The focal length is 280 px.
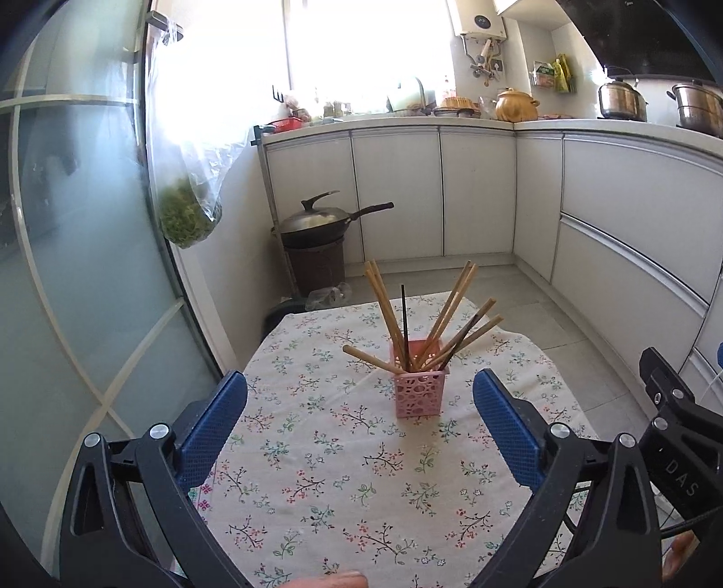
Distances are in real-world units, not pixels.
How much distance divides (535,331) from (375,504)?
0.917 metres

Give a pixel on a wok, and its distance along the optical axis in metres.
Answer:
(316, 222), 1.023 metres

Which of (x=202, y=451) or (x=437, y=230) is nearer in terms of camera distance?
(x=202, y=451)

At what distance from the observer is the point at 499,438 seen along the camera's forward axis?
83mm

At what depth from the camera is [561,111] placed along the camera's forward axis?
3.581 feet

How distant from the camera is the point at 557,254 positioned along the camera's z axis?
94.3 cm

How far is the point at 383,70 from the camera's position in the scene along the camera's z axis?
1397mm

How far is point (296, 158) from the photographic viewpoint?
1155mm

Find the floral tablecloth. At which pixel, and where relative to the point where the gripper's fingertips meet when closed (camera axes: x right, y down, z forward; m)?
(326,452), offset (-0.050, 0.190, 0.221)

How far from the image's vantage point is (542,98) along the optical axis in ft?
3.571

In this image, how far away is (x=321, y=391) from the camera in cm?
46.2

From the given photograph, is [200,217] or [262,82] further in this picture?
[262,82]

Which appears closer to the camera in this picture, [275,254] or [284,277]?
[275,254]

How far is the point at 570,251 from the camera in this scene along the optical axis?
84.4 centimetres

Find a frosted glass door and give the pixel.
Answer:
[68, 272]

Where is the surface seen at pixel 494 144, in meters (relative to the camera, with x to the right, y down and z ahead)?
(0.641, -0.730, 1.089)

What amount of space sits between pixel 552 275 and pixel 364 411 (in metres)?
1.043

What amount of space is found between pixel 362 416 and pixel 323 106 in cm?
180.3

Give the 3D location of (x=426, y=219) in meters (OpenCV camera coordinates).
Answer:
(0.317, -0.369, 1.298)

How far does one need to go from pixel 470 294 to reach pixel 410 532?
111.4 cm

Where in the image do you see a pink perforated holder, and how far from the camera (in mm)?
[420, 392], 369 mm
